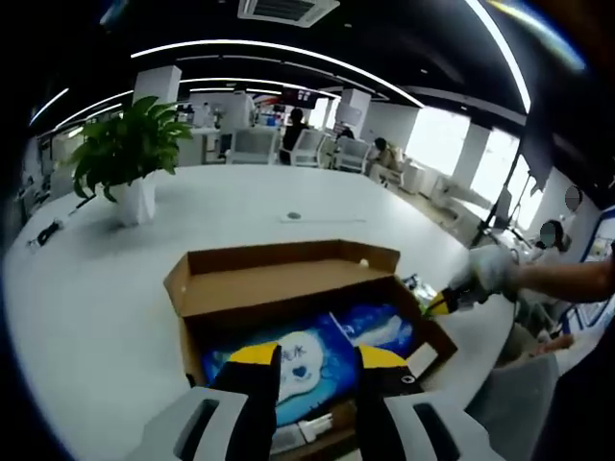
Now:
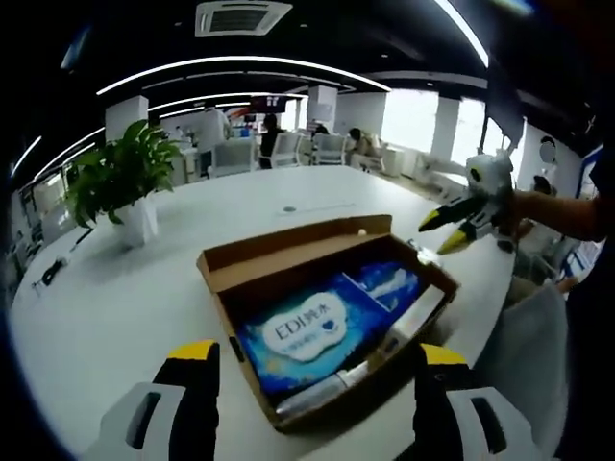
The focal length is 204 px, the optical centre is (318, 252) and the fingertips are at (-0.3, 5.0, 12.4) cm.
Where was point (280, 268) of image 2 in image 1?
[259, 300]
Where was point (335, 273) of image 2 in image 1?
[322, 311]
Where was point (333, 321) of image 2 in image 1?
[307, 368]
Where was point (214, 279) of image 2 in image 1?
[186, 296]
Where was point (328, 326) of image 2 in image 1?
[299, 372]
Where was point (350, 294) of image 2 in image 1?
[332, 339]
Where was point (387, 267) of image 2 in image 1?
[382, 312]
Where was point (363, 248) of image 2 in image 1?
[360, 287]
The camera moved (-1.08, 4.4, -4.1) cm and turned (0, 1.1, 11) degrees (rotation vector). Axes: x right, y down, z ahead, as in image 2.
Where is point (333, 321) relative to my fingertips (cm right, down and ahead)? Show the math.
Same point in image 1: (307, 368)
Lens distortion: too large to triangulate
Depth by eye ≈ 24.3 cm
Right of the camera ≈ 1.9 cm
Down from the camera ≈ 8.6 cm
Offset = (right, down, depth) - fingertips = (1.9, 8.6, 24.3) - (-0.3, 5.0, 12.4) = (2.2, 3.6, 11.9) cm
Between the fingers? no
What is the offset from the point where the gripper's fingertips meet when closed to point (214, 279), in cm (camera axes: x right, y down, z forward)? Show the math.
Same point in image 1: (186, 296)
Lens distortion: too large to triangulate
Depth by eye ≈ 26.7 cm
Right of the camera ≈ -15.0 cm
Down from the camera ≈ 3.8 cm
Offset = (right, down, depth) - fingertips = (-15.0, 3.8, 26.7) - (-0.3, 5.0, 12.4) = (-14.7, -1.2, 14.3) cm
Between the fingers? no
